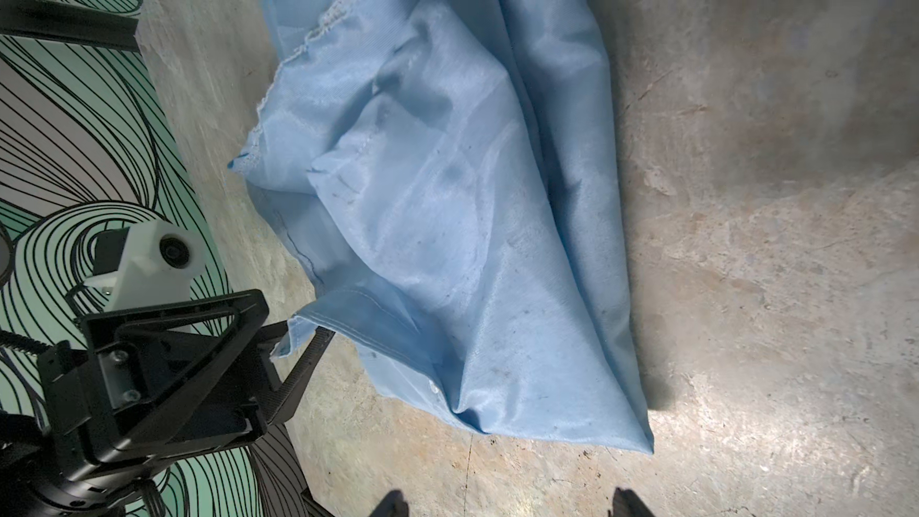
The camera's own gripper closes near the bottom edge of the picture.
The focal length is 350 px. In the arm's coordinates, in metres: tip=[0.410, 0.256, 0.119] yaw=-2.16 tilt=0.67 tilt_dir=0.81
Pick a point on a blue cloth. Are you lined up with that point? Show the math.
Blue cloth: pixel (425, 162)
Where the gripper would land if it went straight down: (620, 369)
Offset right in the image ≈ -0.084 m
Offset up in the image ≈ 0.082 m
Image right, in the arm's axes = (cos(yaw), sin(yaw)) = (cos(-2.16), sin(-2.16)) = (-0.556, -0.831)
Image up, in the arm's axes = (-sin(yaw), cos(yaw)) = (0.831, -0.556)
Move = offset right · image right + offset up · image up = -0.084 · (-0.556, -0.831) + 0.082 · (0.831, -0.556) = (0.115, 0.024) m
New position = tip + move = (0.410, 0.256) + (0.115, 0.024) = (0.525, 0.280) m
Length of the move = √(0.115² + 0.024²) = 0.117 m
Lined up (within 0.02 m)? 0.117 ≥ 0.02, so no
